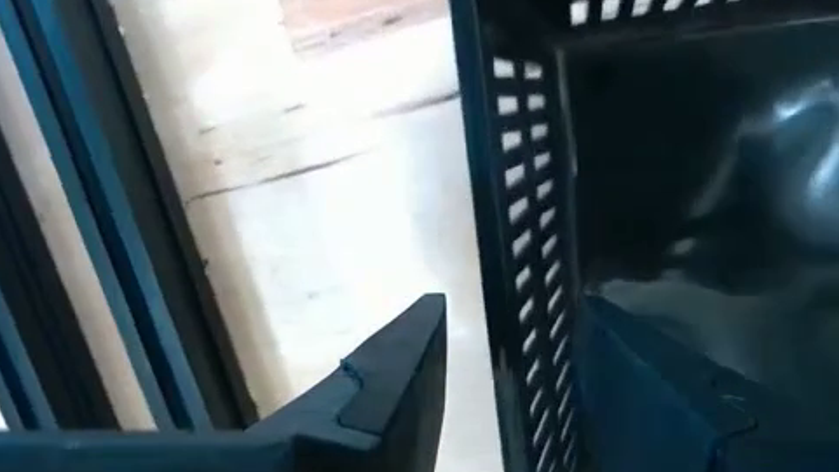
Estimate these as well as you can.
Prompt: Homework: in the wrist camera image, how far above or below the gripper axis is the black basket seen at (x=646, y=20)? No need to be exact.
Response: up by 6 cm

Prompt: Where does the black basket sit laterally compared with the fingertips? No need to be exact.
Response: right by 3 cm

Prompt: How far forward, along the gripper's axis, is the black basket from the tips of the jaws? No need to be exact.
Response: 5 cm

